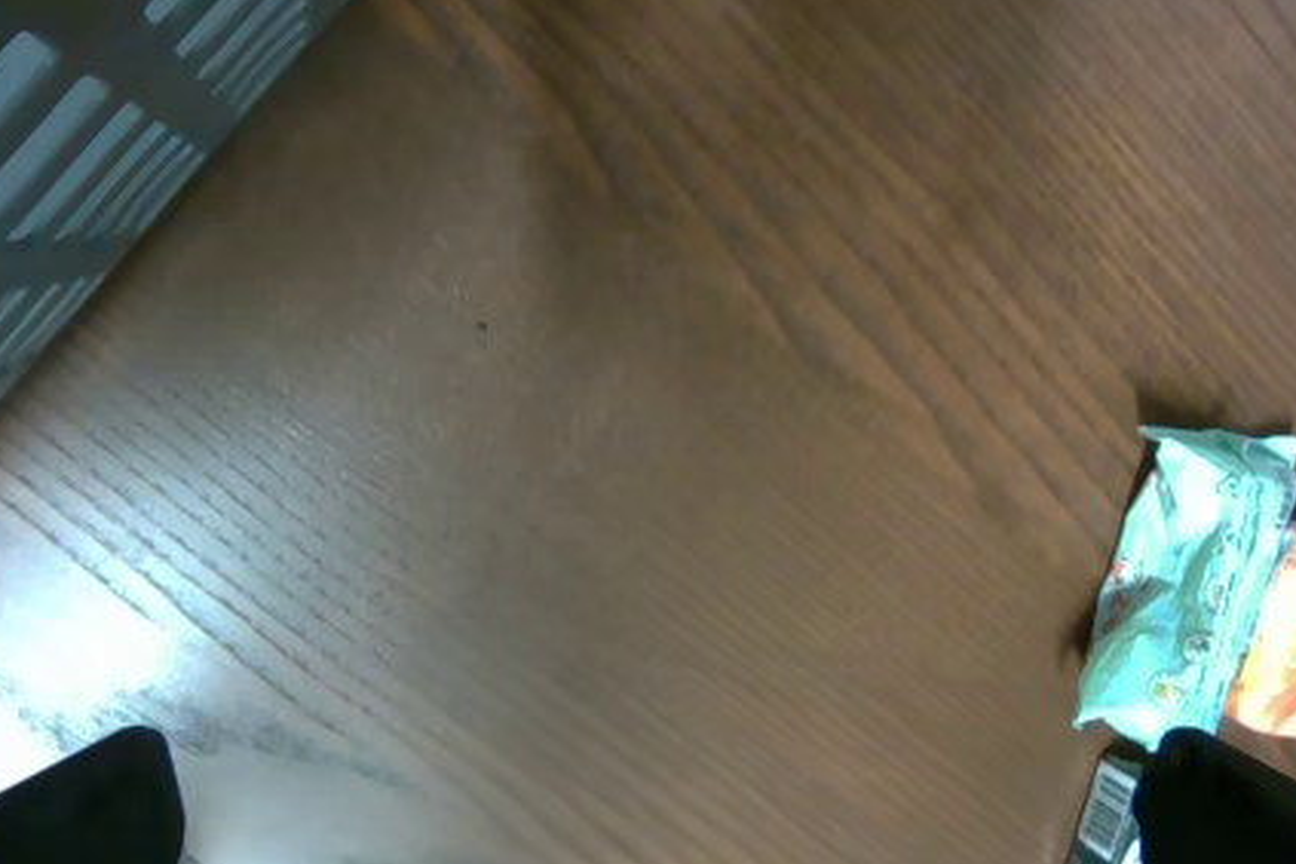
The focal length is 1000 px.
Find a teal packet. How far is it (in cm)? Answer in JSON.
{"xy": [1205, 528], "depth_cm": 33.0}
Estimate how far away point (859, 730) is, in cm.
34.3
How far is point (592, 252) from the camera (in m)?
0.30
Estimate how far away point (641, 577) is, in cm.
31.8
